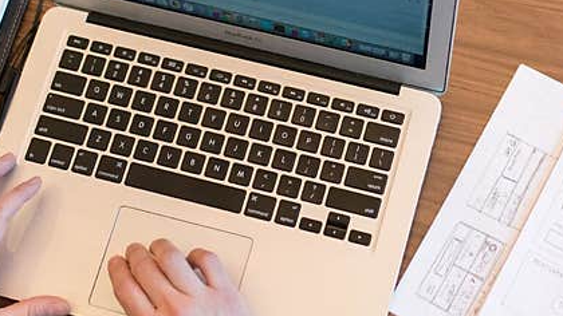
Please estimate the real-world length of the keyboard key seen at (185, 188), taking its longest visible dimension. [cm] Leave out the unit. 9
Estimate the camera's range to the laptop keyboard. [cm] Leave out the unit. 124
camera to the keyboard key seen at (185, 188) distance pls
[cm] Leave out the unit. 123
